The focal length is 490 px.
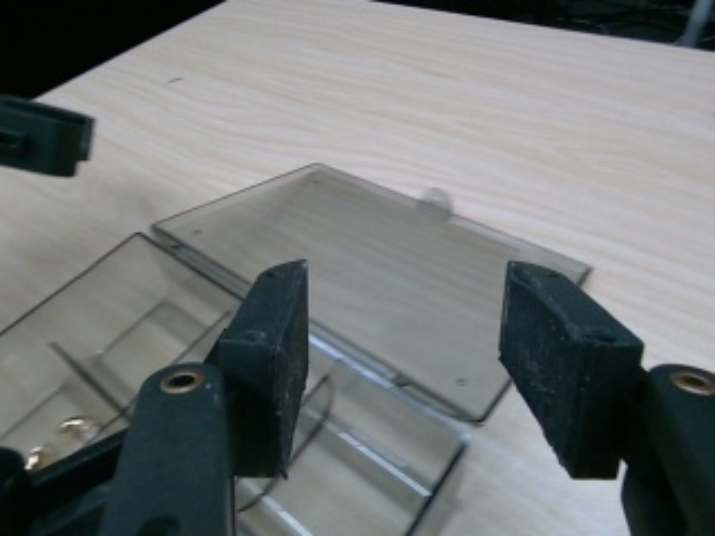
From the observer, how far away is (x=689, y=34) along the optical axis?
1.297 m

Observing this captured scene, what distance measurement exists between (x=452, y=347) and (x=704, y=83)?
0.283 m

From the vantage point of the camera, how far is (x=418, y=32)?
449 millimetres

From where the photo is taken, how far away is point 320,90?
0.400 meters

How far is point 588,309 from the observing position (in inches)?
3.11

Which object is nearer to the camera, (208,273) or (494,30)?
(208,273)

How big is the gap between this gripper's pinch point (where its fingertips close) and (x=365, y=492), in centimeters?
10.5

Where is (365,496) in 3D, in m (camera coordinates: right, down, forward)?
(0.003, 0.086, 0.181)

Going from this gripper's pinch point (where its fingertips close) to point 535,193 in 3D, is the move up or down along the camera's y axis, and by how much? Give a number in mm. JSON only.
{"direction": "up", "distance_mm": 50}

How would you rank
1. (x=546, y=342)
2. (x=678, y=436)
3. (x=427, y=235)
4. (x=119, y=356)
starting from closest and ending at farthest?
(x=678, y=436) < (x=546, y=342) < (x=119, y=356) < (x=427, y=235)

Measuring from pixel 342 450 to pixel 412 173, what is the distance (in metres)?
0.181

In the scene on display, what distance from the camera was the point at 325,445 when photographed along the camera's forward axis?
0.197 metres

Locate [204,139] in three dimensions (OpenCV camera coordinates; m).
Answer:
(-0.117, -0.098, 0.372)

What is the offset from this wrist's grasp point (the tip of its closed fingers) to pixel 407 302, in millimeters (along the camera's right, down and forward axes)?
(15, 11, 129)

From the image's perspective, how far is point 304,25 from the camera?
49.5 cm

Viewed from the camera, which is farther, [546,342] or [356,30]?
[356,30]

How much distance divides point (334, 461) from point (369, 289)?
89 millimetres

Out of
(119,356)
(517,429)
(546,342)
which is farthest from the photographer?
(119,356)

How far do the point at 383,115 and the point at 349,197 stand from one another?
0.094 m

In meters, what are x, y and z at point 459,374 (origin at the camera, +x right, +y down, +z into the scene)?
(0.045, 0.046, 0.212)

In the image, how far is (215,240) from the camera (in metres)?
0.292

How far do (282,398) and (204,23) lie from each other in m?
0.572

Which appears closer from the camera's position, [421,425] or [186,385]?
[186,385]

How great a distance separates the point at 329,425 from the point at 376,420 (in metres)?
0.020

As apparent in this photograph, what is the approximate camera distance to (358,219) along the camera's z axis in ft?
0.940

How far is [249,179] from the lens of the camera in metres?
0.329

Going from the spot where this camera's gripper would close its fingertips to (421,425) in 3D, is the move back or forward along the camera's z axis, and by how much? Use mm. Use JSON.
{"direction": "forward", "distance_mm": 86}
